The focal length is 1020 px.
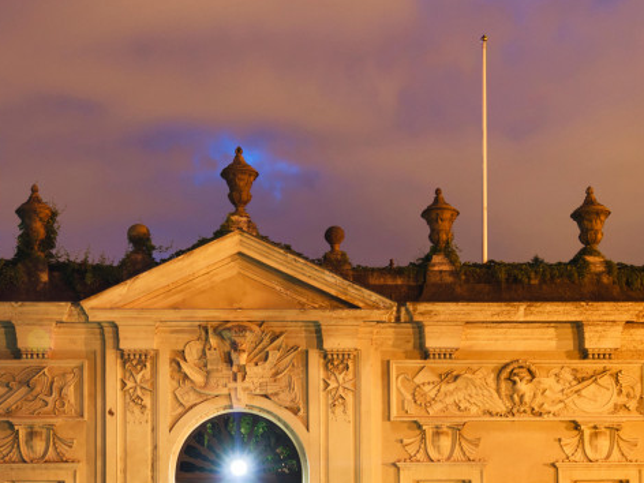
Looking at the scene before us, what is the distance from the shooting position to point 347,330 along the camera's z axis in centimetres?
1357

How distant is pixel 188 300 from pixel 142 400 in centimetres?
147

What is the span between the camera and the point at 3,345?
13.4m

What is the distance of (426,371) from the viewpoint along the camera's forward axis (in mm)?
13780

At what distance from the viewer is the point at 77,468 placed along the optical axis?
13.2 meters

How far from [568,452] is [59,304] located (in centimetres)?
709

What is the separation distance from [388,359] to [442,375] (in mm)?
761

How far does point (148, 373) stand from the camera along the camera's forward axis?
43.8ft

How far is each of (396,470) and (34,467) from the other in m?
4.82

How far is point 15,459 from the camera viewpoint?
517 inches

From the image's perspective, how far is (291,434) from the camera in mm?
13551

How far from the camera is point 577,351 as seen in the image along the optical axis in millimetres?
14039

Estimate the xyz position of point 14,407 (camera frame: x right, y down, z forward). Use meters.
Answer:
(-4.09, 2.20, 13.17)

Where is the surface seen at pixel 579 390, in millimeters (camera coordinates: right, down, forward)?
(3452, 2019, 13895)

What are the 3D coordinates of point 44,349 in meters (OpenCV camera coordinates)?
(-3.70, 1.44, 13.27)

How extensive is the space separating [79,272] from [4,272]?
1007 millimetres

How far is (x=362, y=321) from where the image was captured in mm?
13576

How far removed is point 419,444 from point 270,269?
3082 millimetres
